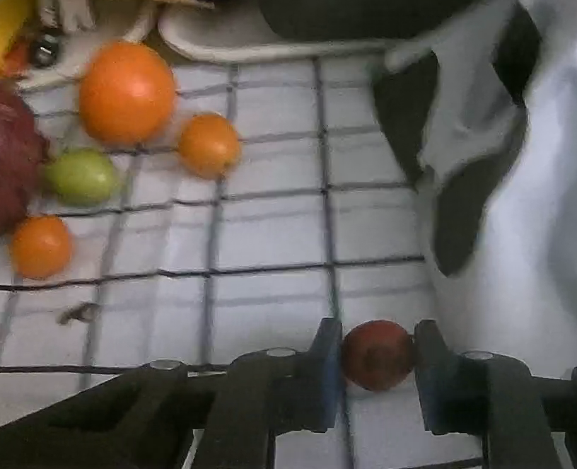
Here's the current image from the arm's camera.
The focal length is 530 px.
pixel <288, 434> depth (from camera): 160mm.
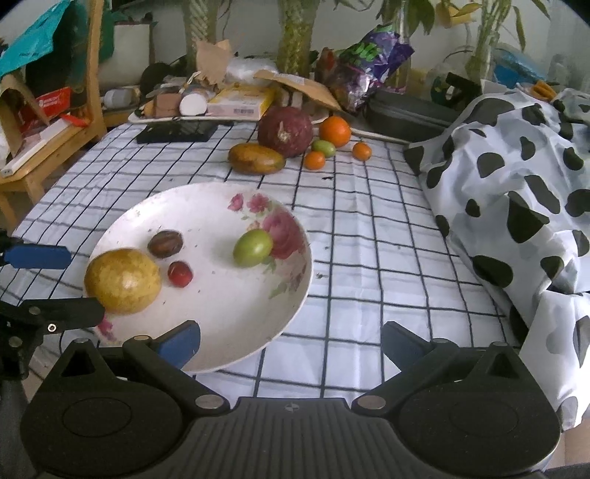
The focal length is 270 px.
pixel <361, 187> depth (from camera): 344mm.
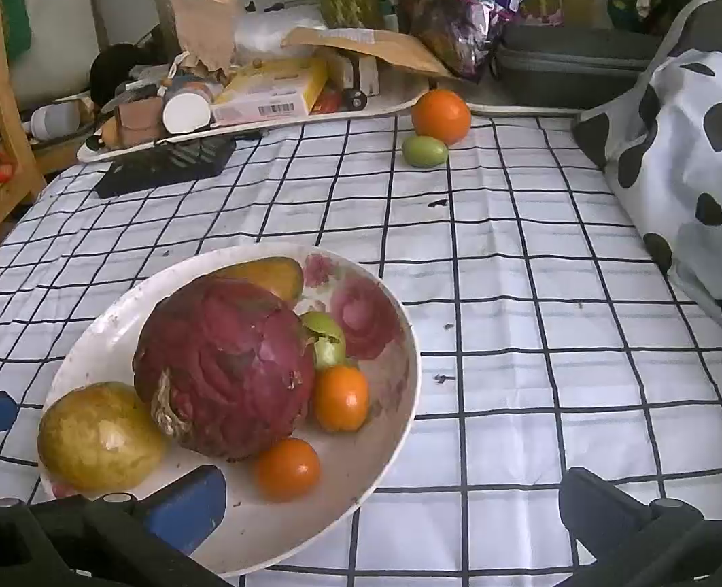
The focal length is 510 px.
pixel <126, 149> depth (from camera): 517mm.
